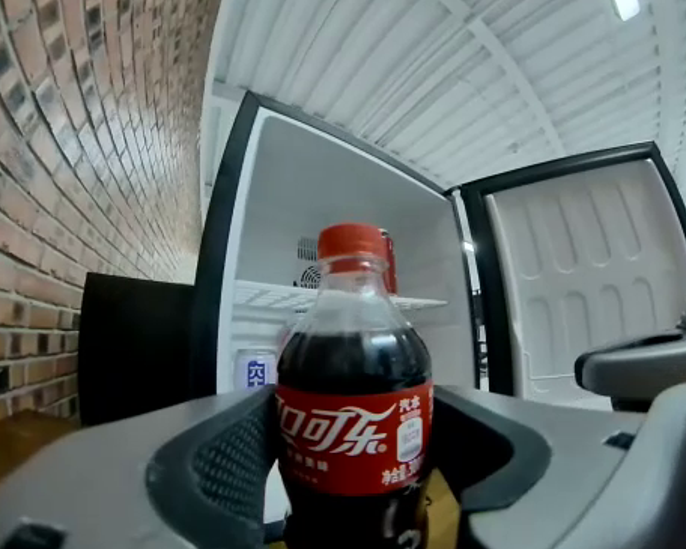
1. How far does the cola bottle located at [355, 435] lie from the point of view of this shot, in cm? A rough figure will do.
~7 cm.
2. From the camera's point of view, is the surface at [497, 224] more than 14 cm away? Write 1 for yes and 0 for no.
1
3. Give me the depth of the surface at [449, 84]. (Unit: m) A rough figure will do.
~1.45 m.
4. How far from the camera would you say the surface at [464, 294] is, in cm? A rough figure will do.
~37 cm.
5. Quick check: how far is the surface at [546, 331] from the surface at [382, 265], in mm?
~354 mm.
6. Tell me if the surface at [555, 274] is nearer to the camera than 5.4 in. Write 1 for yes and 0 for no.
0
